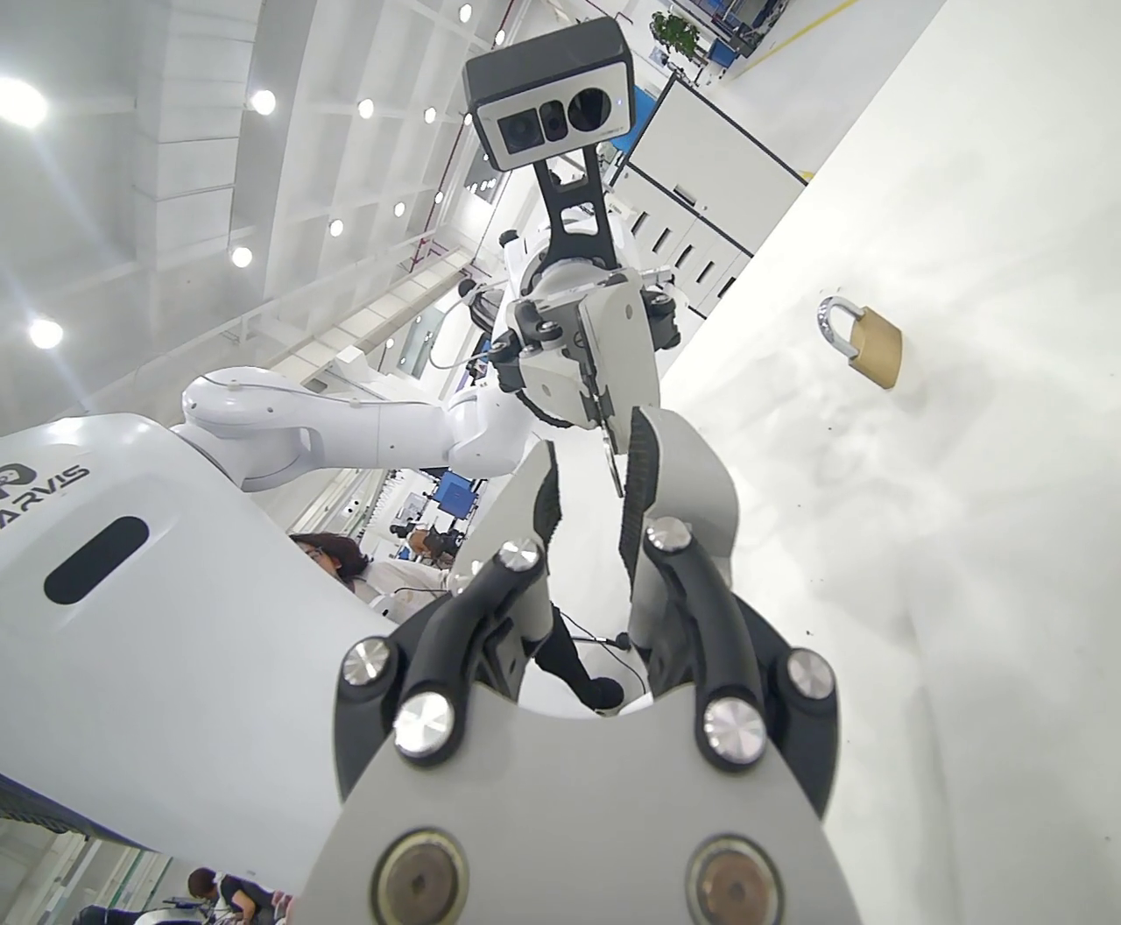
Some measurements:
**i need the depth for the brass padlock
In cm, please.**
25.2 centimeters

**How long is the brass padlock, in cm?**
6.3 centimeters

